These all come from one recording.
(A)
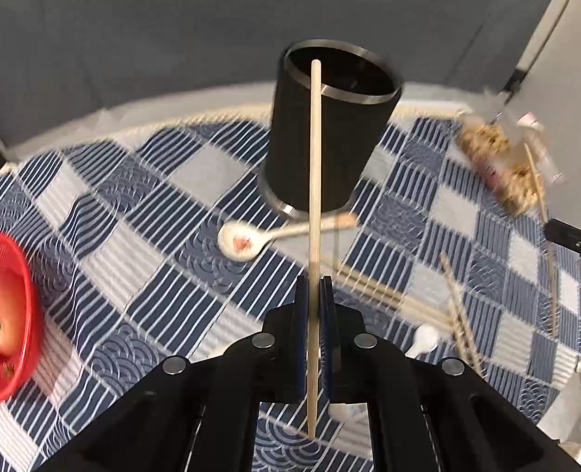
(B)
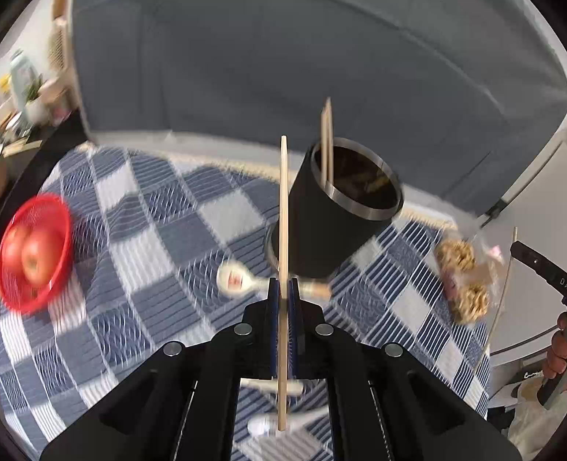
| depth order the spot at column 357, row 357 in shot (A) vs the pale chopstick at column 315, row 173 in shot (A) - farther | The pale chopstick at column 315, row 173 in shot (A). |
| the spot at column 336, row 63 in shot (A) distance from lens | 22 cm. |
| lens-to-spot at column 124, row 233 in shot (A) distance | 26 cm. |
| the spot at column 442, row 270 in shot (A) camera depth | 29 cm. |
